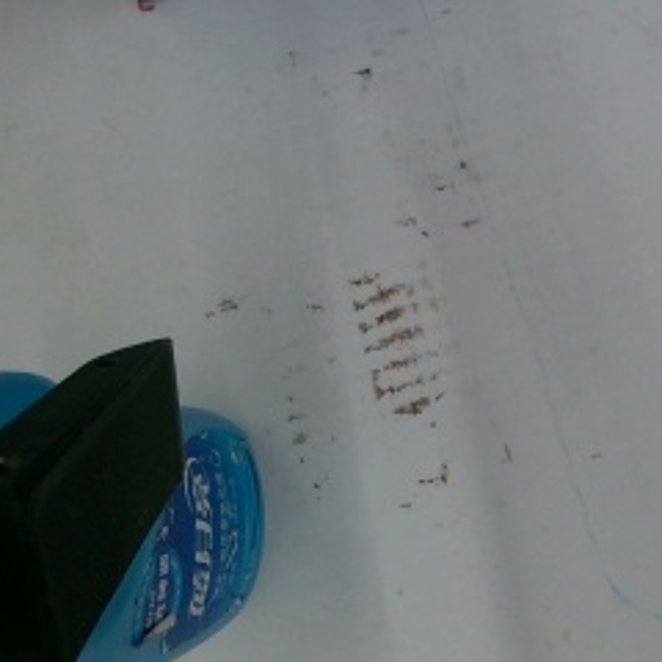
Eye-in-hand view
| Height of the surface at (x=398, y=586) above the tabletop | 0 mm |
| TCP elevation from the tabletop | 166 mm |
